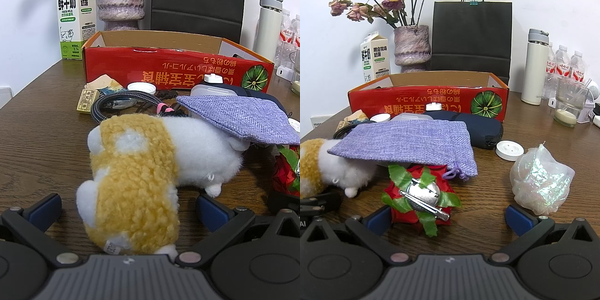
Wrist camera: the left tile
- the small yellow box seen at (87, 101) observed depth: 25.0 centimeters
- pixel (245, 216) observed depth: 8.9 centimeters
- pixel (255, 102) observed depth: 21.3 centimeters
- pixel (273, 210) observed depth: 15.1 centimeters
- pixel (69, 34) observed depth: 42.9 centimeters
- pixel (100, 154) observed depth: 12.6 centimeters
